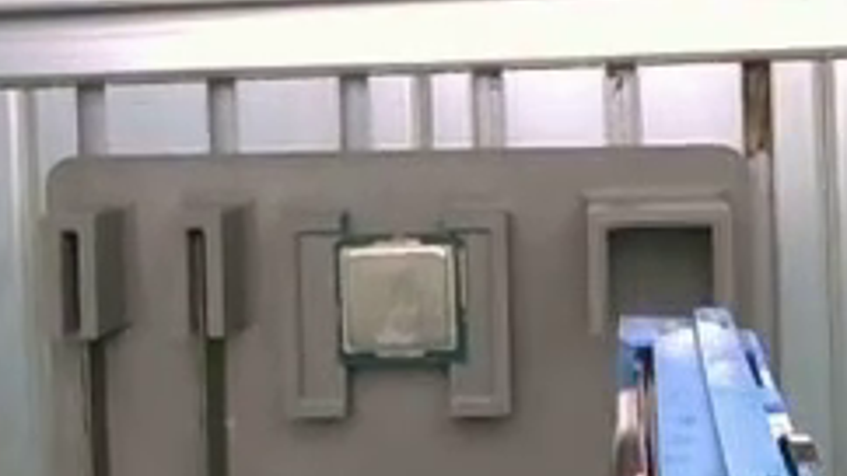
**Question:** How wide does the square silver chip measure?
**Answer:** 34 millimetres

